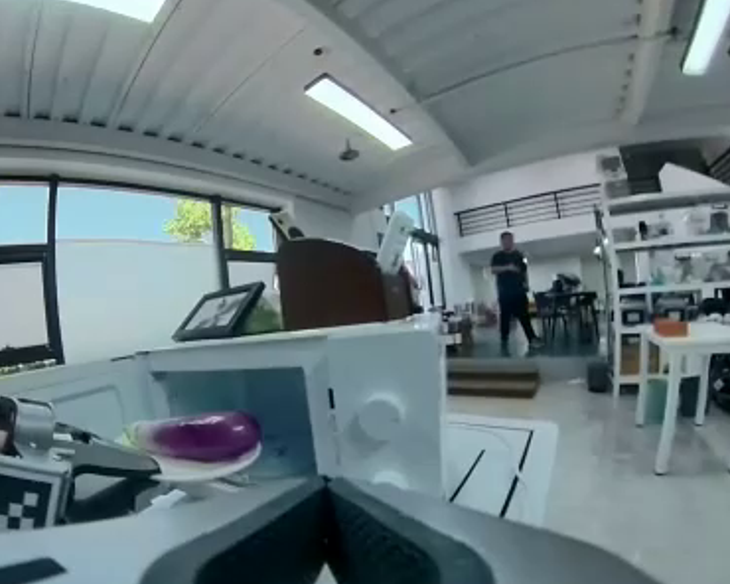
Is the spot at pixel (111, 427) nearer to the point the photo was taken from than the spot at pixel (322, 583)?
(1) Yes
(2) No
2
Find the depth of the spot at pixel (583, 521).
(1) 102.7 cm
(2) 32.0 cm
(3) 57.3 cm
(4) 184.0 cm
1
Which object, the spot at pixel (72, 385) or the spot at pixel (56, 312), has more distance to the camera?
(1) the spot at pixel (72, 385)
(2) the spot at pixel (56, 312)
2
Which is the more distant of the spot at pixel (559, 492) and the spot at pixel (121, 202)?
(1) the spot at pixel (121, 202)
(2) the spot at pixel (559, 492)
1
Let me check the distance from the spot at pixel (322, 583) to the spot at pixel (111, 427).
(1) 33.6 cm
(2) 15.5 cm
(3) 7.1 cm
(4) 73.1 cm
1
